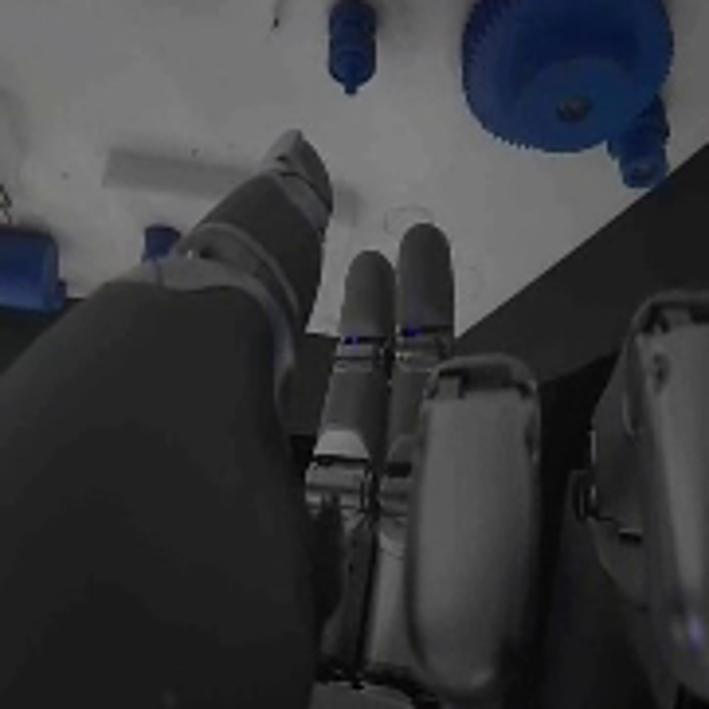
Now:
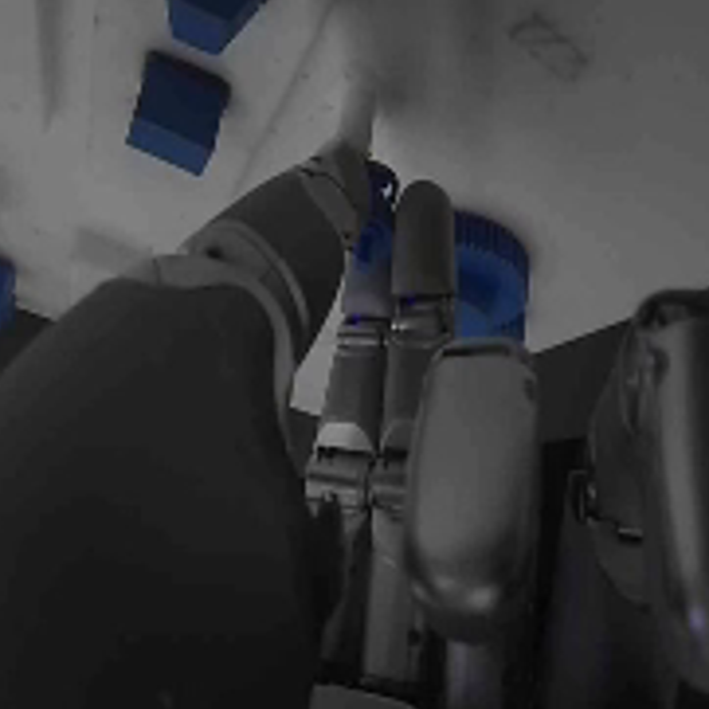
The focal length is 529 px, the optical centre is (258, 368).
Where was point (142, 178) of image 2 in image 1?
[160, 18]
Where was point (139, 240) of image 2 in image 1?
[175, 143]
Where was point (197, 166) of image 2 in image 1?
out of view
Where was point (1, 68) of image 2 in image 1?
out of view
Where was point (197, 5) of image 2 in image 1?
out of view
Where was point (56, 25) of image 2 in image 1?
out of view
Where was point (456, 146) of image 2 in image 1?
out of view
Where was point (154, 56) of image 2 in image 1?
out of view
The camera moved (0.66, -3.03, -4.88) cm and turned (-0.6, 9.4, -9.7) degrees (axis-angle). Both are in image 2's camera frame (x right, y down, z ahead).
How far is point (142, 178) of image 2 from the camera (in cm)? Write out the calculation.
Same point in image 1: (160, 18)
Lens distortion: too large to triangulate
Depth by eye: about 17.2 cm
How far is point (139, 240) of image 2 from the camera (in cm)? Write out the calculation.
Same point in image 1: (175, 143)
Lens distortion: too large to triangulate
Depth by eye: about 23.0 cm
